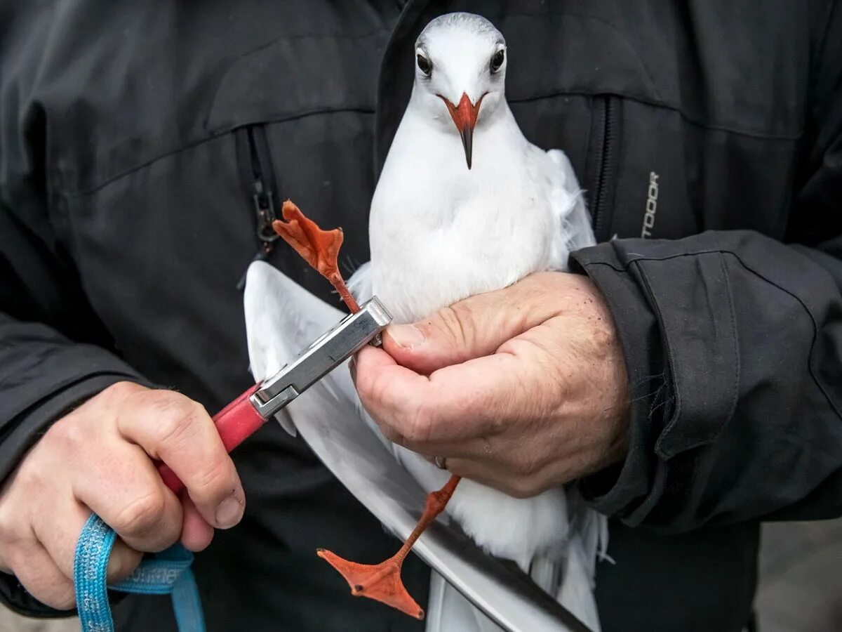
[request] Is the spot at column 518, row 17 or is the metal banding tool at pixel column 294, row 379 the farther one from the camera? Return JSON.
[reply] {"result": "spot at column 518, row 17"}
[request] Could you estimate how far the spot at column 405, row 345 is from the camera, in centimeters? Return JSON.
[reply] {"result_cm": 46.6}
[request] what depth is the spot at column 636, row 319 at
Answer in centimeters. Return JSON.
[reply] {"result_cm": 48.8}
